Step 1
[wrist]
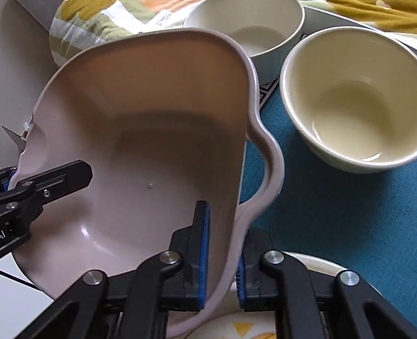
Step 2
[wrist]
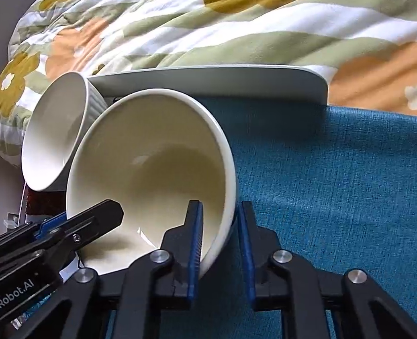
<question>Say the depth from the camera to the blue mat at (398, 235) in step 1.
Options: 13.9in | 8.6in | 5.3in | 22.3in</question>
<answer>5.3in</answer>
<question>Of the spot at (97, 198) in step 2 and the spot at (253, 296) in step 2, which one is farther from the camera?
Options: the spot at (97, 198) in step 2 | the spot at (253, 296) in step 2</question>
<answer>the spot at (97, 198) in step 2</answer>
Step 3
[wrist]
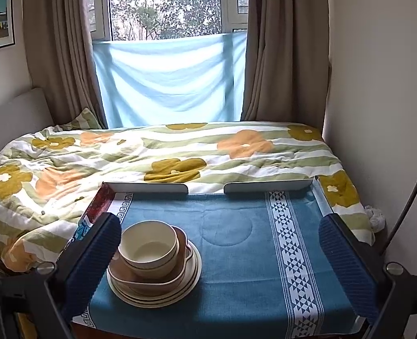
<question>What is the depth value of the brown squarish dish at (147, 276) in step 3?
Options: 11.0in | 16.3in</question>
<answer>16.3in</answer>
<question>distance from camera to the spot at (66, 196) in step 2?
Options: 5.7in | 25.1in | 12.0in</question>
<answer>5.7in</answer>
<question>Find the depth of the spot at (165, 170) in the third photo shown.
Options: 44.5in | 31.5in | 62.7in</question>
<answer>44.5in</answer>
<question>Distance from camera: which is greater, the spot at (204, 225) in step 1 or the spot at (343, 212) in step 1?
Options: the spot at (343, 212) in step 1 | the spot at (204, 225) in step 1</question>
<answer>the spot at (343, 212) in step 1</answer>
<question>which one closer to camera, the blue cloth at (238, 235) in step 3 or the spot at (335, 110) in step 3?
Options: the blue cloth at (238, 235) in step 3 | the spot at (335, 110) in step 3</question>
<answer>the blue cloth at (238, 235) in step 3</answer>
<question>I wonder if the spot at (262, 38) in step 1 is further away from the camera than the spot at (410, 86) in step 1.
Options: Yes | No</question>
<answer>Yes</answer>
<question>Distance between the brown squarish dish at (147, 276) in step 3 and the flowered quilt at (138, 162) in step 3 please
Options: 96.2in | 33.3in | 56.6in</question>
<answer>33.3in</answer>
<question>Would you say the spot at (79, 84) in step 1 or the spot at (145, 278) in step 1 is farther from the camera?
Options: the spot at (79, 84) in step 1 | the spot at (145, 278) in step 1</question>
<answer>the spot at (79, 84) in step 1</answer>
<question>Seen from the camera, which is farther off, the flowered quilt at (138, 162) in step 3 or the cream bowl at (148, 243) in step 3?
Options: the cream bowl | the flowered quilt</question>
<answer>the flowered quilt</answer>
